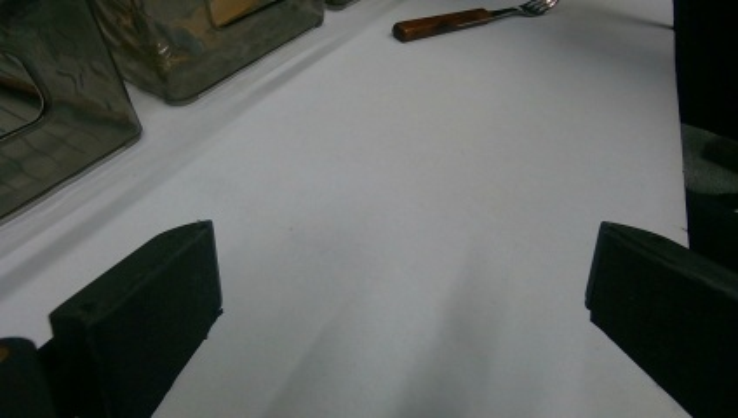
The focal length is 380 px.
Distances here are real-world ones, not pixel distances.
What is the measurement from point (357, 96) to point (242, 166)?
0.09 metres

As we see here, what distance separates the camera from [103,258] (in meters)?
0.14

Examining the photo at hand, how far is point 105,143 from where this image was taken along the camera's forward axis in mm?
174

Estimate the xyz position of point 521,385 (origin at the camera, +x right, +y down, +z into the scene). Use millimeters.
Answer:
(53, 61, 128)

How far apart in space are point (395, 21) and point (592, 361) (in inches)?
11.12

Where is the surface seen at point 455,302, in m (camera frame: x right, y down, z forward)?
(0.034, 0.037, 0.147)

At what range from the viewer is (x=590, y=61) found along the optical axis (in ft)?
0.99

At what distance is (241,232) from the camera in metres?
0.16

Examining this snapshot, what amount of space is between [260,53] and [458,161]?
14.8 centimetres

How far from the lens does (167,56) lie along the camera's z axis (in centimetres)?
19.0

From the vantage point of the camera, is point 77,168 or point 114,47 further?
point 114,47

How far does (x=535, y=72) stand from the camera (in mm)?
280

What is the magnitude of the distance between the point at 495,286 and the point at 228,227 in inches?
4.48

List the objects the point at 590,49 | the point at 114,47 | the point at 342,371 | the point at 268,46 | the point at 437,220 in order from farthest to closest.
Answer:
1. the point at 590,49
2. the point at 268,46
3. the point at 114,47
4. the point at 437,220
5. the point at 342,371

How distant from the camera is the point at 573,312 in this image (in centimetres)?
14.9

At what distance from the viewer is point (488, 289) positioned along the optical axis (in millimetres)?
152

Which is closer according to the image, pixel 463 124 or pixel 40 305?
pixel 40 305
